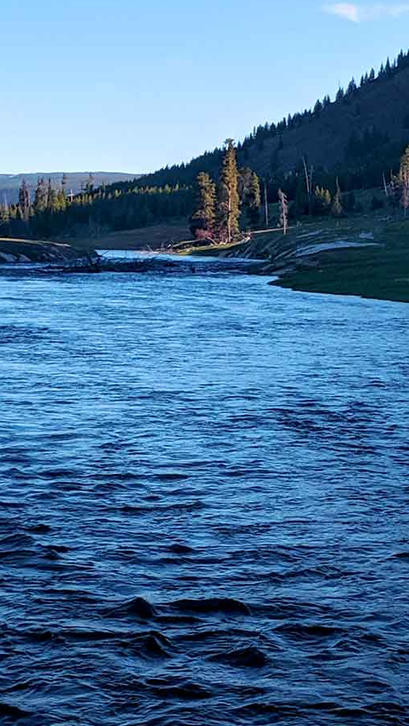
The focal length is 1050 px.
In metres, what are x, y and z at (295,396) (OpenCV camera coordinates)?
(3.16, 1.19, 36.70)

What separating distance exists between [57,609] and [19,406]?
2012 centimetres

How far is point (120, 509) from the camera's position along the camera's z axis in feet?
70.2

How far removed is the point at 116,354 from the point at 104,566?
3351 cm

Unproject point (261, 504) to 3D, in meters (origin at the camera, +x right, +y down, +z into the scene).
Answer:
(1.18, 2.93, 21.64)

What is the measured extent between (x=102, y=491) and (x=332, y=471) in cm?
557

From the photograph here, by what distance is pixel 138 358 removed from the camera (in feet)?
162

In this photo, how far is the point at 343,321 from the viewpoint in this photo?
2673 inches

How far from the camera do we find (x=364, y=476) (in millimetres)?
23931

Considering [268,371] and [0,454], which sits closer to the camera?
[0,454]

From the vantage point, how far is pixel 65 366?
150ft

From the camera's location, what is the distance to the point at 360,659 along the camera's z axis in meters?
13.1

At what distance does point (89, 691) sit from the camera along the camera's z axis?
40.1ft

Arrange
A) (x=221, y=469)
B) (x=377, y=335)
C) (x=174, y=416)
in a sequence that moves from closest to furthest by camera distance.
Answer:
1. (x=221, y=469)
2. (x=174, y=416)
3. (x=377, y=335)

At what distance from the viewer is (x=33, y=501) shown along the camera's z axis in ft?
72.4

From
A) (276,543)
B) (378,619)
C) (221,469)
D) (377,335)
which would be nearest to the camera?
(378,619)

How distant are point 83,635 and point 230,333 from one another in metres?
47.9

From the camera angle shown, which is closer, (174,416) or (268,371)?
(174,416)

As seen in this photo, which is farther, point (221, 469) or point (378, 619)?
point (221, 469)

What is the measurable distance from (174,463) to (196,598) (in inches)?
406

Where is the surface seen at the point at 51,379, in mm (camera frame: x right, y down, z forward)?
(-6029, 665, 41730)

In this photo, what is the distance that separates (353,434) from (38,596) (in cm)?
1514

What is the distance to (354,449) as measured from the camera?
89.7ft
